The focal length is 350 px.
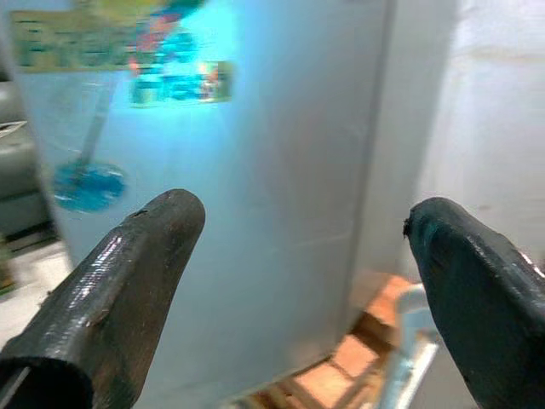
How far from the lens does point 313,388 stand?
0.734m

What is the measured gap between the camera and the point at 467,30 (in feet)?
2.443

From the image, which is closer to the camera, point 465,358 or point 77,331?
point 77,331

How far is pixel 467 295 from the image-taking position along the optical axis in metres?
0.073

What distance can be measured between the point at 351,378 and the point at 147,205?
793mm

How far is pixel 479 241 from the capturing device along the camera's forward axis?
70 mm

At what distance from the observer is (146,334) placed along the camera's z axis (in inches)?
2.69

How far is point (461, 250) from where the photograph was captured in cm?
7.4

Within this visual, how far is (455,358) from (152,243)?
7.3 centimetres

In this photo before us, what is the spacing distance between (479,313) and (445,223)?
21 millimetres

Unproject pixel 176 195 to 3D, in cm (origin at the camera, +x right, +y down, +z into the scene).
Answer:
(-2.8, -0.2, 10.3)

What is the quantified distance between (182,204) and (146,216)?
0.046ft

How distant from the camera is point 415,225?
10.0 cm

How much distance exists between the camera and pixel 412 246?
0.100 m

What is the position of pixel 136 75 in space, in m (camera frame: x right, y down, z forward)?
(-0.129, -0.120, 0.330)

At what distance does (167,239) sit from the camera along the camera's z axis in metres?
0.078

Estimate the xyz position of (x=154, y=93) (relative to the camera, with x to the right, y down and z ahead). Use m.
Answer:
(-0.116, -0.107, 0.343)

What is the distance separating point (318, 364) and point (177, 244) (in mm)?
801

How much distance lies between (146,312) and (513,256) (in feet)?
0.236
